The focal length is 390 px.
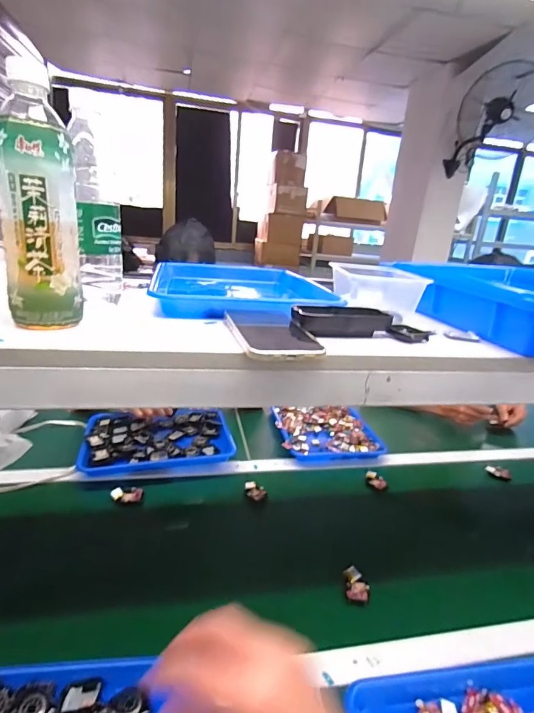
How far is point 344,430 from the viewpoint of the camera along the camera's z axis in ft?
3.327

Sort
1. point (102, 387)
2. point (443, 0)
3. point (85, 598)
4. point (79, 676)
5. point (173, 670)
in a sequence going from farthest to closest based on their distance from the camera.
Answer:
point (443, 0), point (85, 598), point (79, 676), point (102, 387), point (173, 670)

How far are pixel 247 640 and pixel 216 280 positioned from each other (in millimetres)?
562

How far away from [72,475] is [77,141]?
651mm

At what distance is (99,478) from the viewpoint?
79.9 centimetres

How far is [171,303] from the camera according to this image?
46.3 centimetres

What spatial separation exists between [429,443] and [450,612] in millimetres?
589

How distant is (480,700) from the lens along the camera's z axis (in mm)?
457

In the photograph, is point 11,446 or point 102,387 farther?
point 11,446

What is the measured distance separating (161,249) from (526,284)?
0.814 m

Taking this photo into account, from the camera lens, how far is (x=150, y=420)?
95.9cm

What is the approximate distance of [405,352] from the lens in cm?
41.1

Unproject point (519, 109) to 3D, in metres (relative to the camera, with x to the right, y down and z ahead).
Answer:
(1.427, -1.393, 2.218)

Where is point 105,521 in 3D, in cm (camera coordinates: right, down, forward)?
(-36.4, 37.1, 88.3)

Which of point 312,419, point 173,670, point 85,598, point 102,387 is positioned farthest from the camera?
point 312,419

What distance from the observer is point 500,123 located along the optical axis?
7.307 ft

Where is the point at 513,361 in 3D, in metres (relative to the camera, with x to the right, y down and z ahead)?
(0.272, 0.006, 0.435)

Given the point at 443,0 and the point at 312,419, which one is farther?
the point at 443,0

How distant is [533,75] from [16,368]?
9.466ft

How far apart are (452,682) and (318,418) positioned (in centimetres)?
64.8

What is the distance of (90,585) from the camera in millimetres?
829

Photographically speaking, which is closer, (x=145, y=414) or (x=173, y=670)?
(x=173, y=670)

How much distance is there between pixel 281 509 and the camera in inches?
29.47
